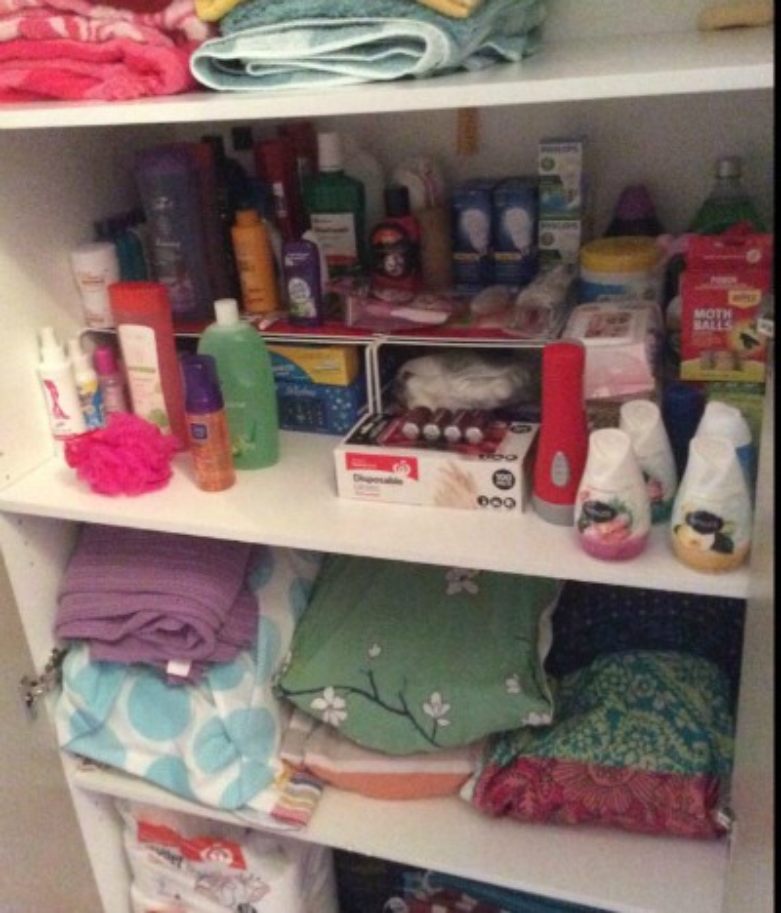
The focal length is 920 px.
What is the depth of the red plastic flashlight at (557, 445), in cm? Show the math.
Opposite edges: (570, 341), (557, 525)
Actual size ≈ 18.1 cm
Size in pixels = √((570 − 557)² + (525 − 341)²) = 184 px
Distance = focal length × actual size ÷ size in pixels = 920 × 18.1 ÷ 184 = 90.5 cm
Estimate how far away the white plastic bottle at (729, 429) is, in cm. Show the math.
Opposite edges: (710, 400), (752, 491)
Actual size ≈ 9.1 cm
Size in pixels = √((752 − 710)² + (491 − 400)²) = 100 px
Distance = focal length × actual size ÷ size in pixels = 920 × 9.1 ÷ 100 = 83.7 cm
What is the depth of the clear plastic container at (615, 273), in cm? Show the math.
Opposite edges: (578, 269), (661, 269)
Actual size ≈ 9.7 cm
Size in pixels = 661 − 578 = 83 px
Distance = focal length × actual size ÷ size in pixels = 920 × 9.7 ÷ 83 = 107.5 cm
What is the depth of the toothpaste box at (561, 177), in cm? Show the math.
Opposite edges: (560, 138), (561, 217)
Actual size ≈ 9.8 cm
Size in pixels = √((561 − 560)² + (217 − 138)²) = 79 px
Distance = focal length × actual size ÷ size in pixels = 920 × 9.8 ÷ 79 = 114.1 cm
